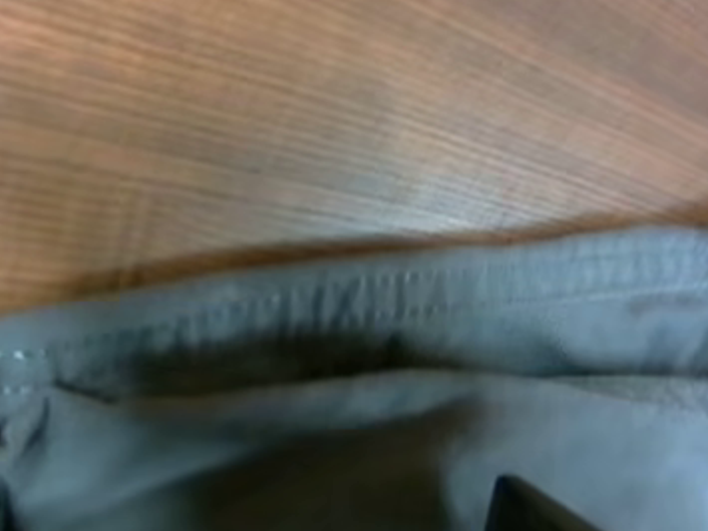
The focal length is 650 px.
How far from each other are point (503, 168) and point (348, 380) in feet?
0.194

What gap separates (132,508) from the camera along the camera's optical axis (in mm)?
99

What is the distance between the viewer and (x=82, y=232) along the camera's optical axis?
0.095m

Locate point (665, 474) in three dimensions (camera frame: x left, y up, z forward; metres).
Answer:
(-0.082, -0.056, 0.186)

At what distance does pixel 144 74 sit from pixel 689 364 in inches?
6.72

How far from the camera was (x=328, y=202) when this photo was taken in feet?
0.400

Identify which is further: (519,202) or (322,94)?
(519,202)

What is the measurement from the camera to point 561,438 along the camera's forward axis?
160 mm

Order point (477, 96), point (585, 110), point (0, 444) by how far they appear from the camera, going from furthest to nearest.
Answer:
point (585, 110) > point (477, 96) > point (0, 444)

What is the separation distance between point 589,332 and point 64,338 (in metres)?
0.126

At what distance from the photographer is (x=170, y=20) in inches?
3.93

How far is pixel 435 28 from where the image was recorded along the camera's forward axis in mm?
132

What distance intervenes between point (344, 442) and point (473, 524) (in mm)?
38

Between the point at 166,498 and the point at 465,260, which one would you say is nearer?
the point at 166,498

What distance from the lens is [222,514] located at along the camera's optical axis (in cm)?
10.9

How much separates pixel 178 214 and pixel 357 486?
6.2 centimetres

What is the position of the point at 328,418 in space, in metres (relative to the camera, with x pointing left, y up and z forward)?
(0.005, -0.028, 0.121)

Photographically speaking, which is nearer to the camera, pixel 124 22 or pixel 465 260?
pixel 124 22

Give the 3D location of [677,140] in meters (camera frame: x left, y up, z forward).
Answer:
(-0.083, 0.033, 0.185)

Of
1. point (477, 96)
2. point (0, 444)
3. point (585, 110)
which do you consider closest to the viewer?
point (0, 444)

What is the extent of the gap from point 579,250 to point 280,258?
0.264 feet

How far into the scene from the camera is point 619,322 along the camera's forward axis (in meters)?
0.175

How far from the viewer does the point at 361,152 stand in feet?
0.411
